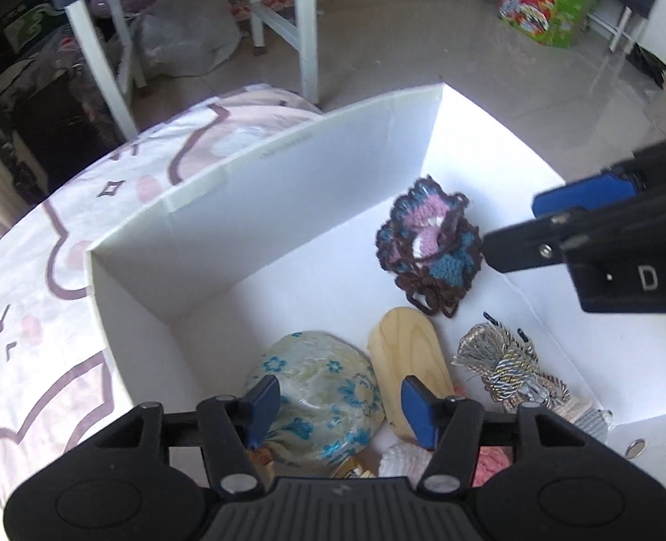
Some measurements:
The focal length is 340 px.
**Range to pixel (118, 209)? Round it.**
30 cm

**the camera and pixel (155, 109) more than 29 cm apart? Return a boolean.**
True

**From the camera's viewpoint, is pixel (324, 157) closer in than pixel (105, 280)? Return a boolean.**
False

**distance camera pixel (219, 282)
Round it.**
25 cm

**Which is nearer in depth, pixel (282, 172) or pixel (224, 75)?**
Pixel (282, 172)

